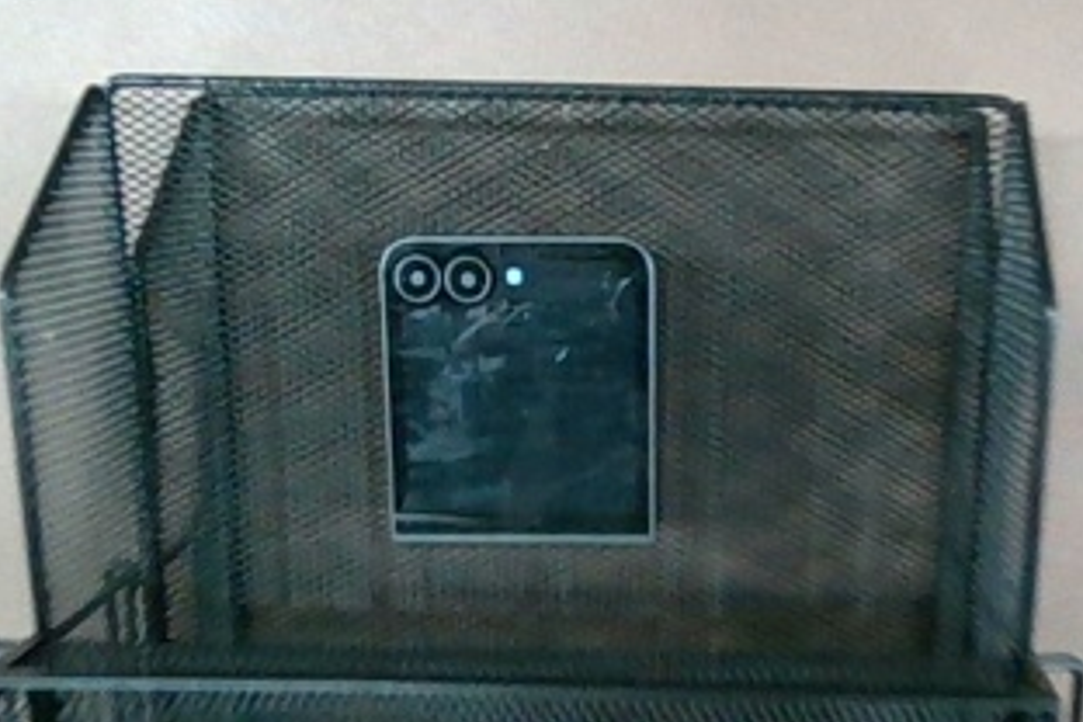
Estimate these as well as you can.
The black phone measures 8.6 centimeters across.
The depth of the black phone is 43.0 centimeters.
